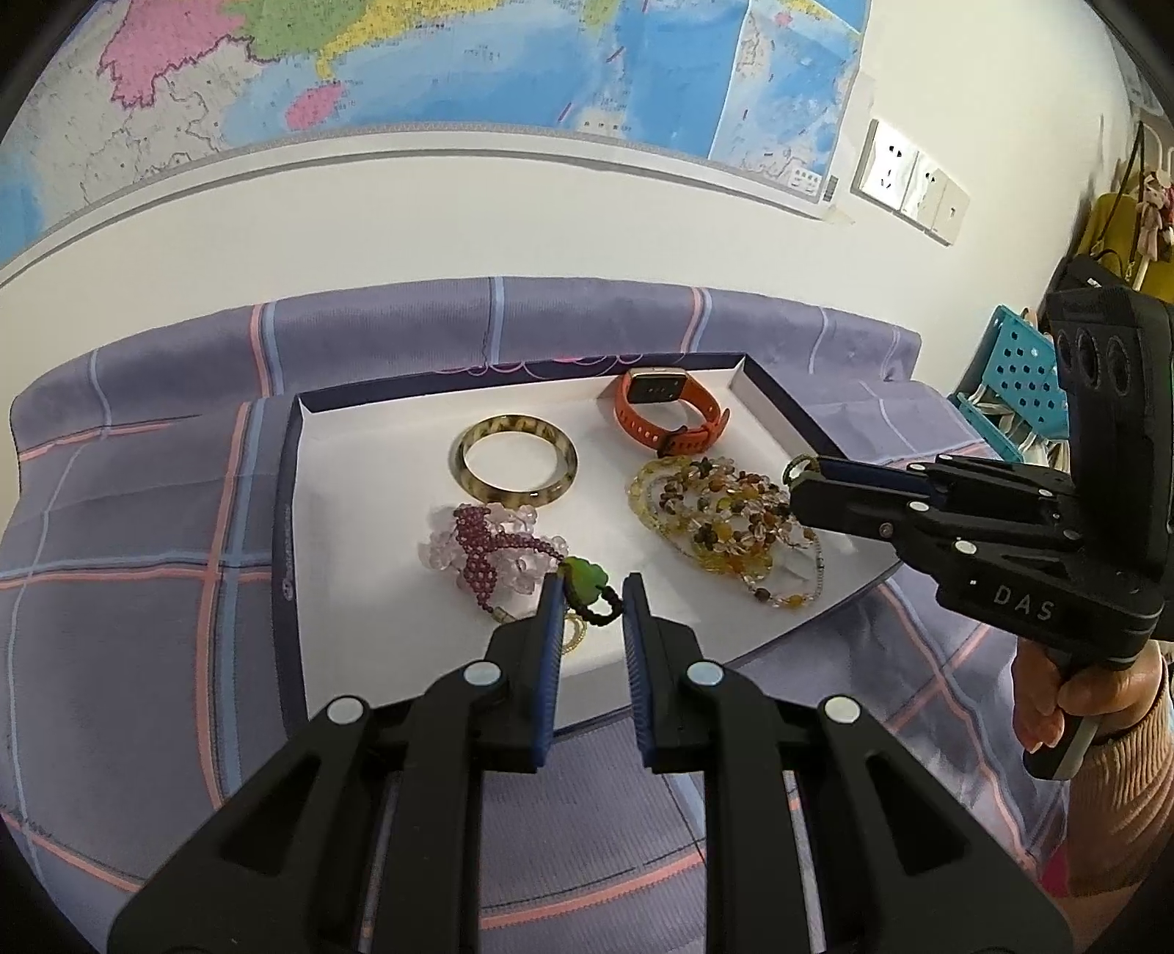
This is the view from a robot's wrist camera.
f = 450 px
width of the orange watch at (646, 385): 7 cm
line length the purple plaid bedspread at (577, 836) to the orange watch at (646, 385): 25 cm
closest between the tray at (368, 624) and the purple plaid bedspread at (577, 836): the purple plaid bedspread
